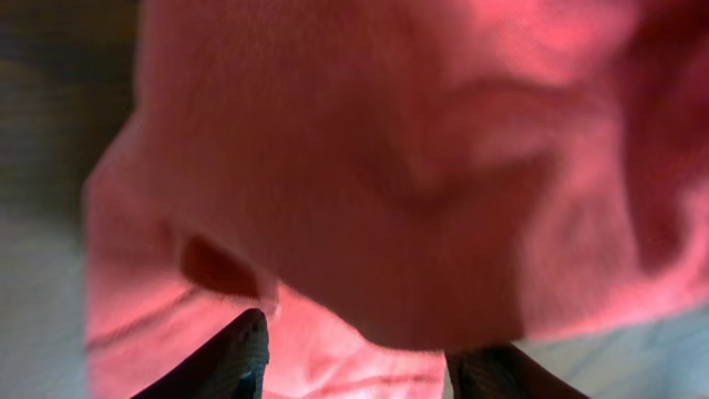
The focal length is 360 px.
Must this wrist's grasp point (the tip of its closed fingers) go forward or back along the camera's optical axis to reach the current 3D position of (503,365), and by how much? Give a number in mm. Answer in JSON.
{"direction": "back", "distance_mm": 32}

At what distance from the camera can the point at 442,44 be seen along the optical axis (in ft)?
0.426

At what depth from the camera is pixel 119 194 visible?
0.103 m

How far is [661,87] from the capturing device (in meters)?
0.184

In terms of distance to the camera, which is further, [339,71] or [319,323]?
[319,323]

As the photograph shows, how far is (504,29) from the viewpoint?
0.141 metres

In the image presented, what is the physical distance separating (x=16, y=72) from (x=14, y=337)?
74 mm

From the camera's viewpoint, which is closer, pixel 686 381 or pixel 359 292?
pixel 359 292

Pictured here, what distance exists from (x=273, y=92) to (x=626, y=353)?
13.39 inches

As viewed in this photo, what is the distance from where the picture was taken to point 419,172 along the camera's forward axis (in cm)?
13.4

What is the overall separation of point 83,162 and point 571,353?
0.965 ft

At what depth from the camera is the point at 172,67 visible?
0.326ft

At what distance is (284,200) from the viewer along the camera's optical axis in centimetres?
12.0

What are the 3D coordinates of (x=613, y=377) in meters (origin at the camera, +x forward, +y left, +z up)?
(0.291, -0.209, -0.146)

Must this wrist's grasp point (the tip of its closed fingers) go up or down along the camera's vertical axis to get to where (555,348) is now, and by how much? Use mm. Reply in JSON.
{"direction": "down", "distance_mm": 65}

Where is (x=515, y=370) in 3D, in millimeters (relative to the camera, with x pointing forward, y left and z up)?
(60, -27, -29)

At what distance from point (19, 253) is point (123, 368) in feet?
0.163

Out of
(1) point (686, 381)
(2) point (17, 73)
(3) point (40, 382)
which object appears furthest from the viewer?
(1) point (686, 381)

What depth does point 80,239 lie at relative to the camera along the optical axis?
10.2 centimetres

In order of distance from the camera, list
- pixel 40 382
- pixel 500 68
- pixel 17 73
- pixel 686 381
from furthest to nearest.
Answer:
pixel 686 381 → pixel 500 68 → pixel 40 382 → pixel 17 73

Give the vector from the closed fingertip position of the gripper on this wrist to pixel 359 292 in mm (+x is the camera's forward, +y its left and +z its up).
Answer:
(28, -2, 2)

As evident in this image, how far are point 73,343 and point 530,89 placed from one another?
0.191 m

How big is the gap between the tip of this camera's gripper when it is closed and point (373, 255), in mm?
33

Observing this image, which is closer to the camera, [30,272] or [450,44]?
[30,272]

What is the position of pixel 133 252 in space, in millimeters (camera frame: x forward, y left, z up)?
(109, 69, -16)

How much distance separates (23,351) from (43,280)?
0.076 ft

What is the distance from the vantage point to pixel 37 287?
101mm
